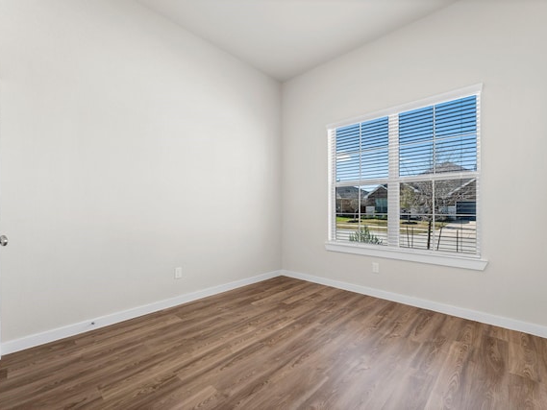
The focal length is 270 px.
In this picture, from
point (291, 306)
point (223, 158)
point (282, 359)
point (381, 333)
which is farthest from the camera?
point (223, 158)

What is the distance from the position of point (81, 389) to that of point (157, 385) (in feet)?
1.48

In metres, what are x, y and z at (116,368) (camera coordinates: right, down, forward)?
(-1.08, 1.13, 1.92)

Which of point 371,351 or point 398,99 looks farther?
point 398,99

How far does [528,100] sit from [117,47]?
380cm

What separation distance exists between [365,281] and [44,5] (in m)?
4.15

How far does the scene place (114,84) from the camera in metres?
2.66

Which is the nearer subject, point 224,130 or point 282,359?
point 282,359

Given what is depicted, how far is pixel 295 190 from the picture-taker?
4298 mm

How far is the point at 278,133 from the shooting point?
4.43m

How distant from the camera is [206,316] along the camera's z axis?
110 inches

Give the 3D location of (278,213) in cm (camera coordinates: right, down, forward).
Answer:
(8, 14, 442)

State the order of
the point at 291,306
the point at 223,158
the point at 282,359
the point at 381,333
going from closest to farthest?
1. the point at 282,359
2. the point at 381,333
3. the point at 291,306
4. the point at 223,158

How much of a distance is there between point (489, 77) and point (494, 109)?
0.32 meters

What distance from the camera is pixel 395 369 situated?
6.15ft

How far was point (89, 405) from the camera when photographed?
1.57 metres

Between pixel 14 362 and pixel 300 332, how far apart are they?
6.99ft

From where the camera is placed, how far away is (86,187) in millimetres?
2486

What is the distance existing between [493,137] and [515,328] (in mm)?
1751

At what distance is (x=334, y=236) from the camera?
3.90 metres

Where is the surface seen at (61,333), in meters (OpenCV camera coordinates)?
(-1.78, 1.08, 2.33)

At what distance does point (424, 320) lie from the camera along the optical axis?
265cm

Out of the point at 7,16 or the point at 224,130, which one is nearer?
the point at 7,16
